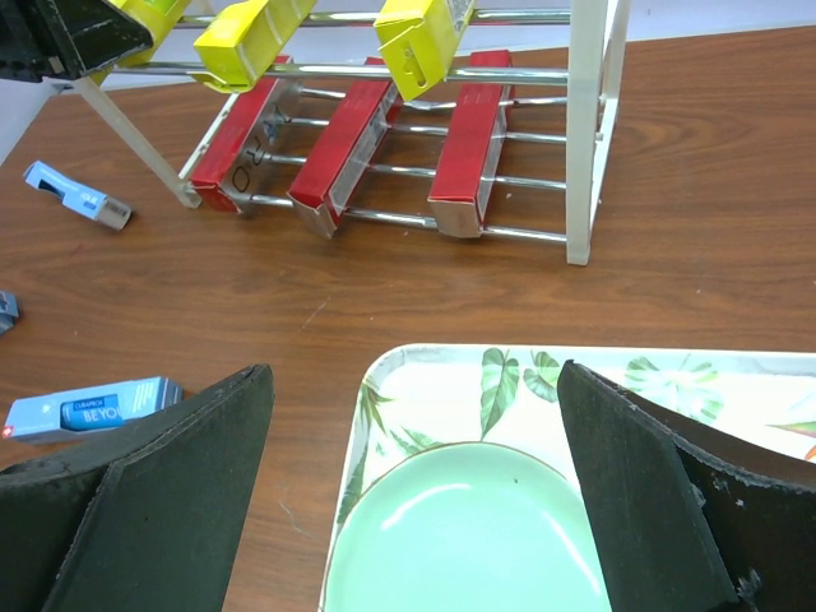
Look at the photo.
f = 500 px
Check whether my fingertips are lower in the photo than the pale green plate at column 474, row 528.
no
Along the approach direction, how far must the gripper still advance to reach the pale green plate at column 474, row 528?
about 2.7 centimetres
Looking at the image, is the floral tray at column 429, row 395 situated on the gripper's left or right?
right
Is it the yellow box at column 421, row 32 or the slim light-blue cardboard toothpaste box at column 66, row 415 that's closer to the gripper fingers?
the yellow box
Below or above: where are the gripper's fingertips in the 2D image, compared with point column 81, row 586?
above
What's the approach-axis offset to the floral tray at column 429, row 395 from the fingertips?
about 13.1 centimetres
